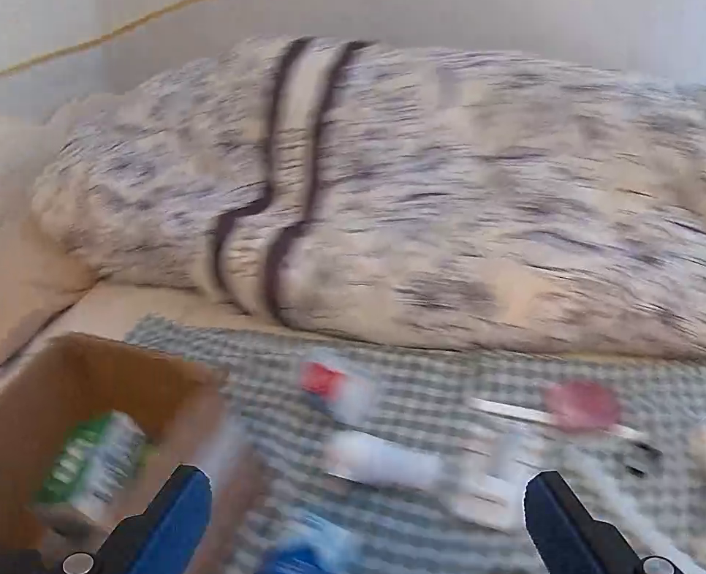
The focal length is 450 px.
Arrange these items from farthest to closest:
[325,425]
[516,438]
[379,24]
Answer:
[379,24]
[325,425]
[516,438]

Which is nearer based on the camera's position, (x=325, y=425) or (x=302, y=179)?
(x=325, y=425)

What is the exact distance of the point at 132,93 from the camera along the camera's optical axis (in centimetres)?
88.6

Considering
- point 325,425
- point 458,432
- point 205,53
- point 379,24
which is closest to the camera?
point 458,432

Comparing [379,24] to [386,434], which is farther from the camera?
[379,24]

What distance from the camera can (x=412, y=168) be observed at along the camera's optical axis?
0.710 m

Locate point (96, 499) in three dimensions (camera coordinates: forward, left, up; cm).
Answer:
(26.5, 19.2, -14.8)

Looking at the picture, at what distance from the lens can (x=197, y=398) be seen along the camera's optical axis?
297 mm

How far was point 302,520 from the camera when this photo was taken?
33.2 centimetres

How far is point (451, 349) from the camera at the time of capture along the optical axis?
1.646ft

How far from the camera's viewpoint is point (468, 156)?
68.9cm

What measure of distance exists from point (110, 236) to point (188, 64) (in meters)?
0.492

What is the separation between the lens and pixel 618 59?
0.922m

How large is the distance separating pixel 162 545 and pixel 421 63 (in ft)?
2.791

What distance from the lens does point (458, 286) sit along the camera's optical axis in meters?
0.499

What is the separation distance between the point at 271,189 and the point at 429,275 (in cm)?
38.8

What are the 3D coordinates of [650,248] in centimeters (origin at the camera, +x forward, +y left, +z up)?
(46.2, -36.0, 5.8)

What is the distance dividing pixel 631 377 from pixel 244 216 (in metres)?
0.547

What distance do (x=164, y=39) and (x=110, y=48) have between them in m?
0.285

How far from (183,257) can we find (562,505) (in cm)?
62.0

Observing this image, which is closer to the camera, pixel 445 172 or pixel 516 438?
pixel 516 438

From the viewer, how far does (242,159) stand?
0.806 m

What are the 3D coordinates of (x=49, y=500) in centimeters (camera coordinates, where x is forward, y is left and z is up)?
(25.9, 23.8, -15.3)
